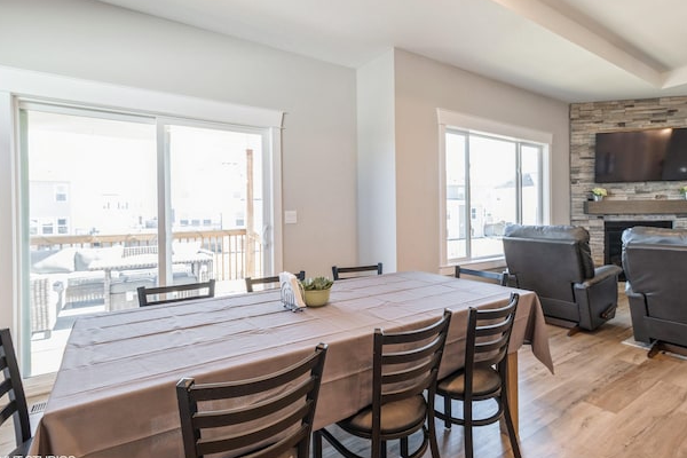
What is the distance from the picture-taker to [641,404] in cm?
231

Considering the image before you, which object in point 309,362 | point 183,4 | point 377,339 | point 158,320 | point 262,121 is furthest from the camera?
point 262,121

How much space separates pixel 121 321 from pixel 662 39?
569 cm

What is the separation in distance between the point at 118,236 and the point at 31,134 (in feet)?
3.07

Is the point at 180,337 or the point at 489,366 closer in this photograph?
the point at 180,337

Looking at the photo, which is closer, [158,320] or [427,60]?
[158,320]

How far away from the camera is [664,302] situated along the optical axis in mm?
2943

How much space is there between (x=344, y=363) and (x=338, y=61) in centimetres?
333

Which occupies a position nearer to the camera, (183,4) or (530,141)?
(183,4)

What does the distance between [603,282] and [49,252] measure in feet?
16.1

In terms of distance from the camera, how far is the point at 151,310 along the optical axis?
1862mm

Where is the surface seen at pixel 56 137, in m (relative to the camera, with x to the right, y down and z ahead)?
(-2.18, -0.70, 2.75)

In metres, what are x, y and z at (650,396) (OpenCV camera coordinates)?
(2.09, 1.14, 2.41)

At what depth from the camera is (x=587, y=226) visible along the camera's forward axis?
5746mm

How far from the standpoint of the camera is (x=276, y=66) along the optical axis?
352 cm

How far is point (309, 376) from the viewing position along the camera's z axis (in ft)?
4.07

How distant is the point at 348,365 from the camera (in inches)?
57.0

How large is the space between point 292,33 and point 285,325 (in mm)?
2735

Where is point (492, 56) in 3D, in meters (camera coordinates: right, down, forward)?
(1.60, -1.85, 3.76)

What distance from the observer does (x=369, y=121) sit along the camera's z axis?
3.88 metres

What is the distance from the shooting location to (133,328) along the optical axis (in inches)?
63.0

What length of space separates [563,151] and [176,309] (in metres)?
6.02

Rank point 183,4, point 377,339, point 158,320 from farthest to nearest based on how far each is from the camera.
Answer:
point 183,4
point 158,320
point 377,339
